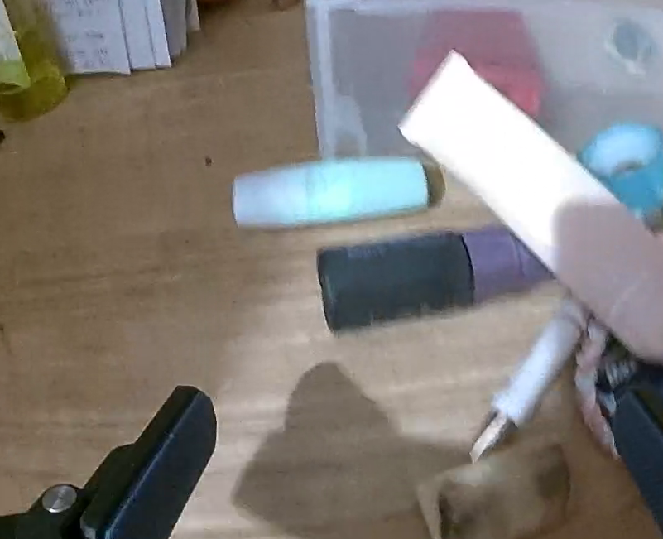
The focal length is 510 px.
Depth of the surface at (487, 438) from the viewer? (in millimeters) roughly 134 mm
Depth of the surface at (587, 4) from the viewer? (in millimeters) roughly 140 mm
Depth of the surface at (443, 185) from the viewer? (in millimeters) roughly 198 mm
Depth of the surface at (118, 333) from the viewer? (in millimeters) roughly 170 mm
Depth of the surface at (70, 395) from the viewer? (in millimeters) roughly 157 mm
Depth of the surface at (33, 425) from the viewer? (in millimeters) roughly 151 mm
